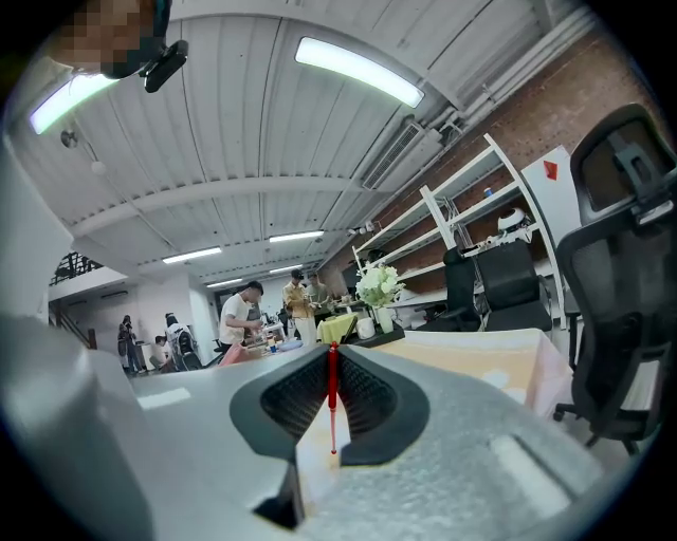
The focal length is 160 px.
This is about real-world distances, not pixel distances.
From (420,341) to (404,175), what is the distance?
2641 mm

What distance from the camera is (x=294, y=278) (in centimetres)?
241.0

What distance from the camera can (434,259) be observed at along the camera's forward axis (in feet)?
7.84

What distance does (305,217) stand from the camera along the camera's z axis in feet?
10.92

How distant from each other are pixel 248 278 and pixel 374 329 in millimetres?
5163

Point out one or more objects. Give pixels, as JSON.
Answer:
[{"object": "star stick", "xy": [333, 407]}]

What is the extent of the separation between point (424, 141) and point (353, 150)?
38.33 inches

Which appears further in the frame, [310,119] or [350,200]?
[350,200]

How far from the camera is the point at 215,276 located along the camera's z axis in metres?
4.50

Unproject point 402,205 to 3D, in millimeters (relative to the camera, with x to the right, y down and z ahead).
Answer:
(1237, -1168, 2765)

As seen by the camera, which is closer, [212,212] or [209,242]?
[212,212]

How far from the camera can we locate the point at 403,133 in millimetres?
1563

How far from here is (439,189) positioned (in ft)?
5.32

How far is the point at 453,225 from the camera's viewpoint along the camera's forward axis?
67.65 inches

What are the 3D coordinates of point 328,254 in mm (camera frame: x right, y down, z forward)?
(-276, -460, 5402)

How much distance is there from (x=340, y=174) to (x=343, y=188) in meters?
0.23

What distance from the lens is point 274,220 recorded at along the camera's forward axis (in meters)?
3.08

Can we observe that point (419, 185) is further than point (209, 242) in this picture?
No
